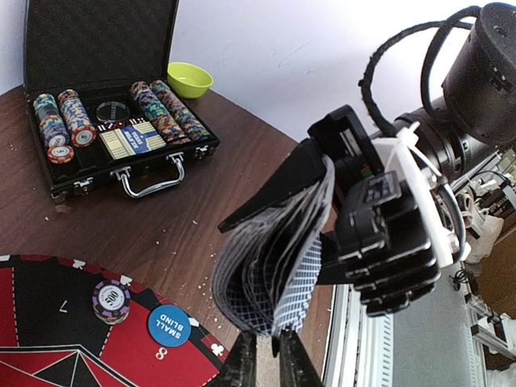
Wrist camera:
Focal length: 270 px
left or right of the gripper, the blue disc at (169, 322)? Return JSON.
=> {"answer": "left"}
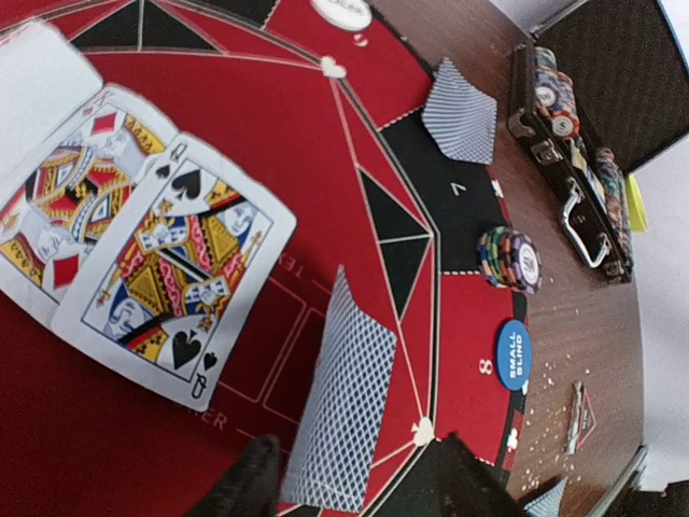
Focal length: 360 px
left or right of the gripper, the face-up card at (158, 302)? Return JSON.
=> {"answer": "left"}
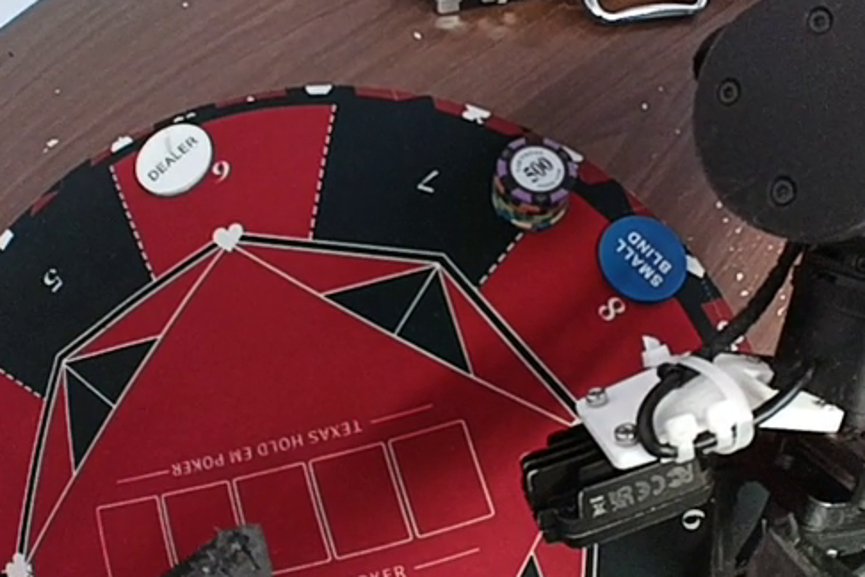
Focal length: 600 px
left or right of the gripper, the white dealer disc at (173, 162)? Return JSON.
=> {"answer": "left"}
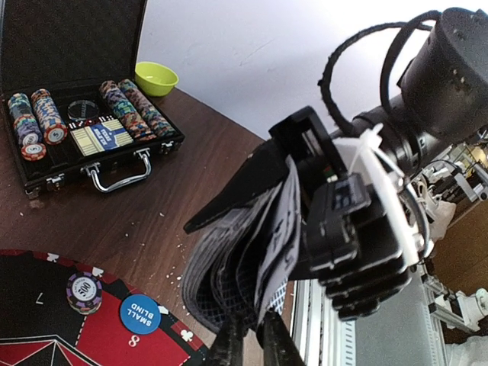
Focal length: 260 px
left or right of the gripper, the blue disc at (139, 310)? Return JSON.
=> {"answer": "left"}
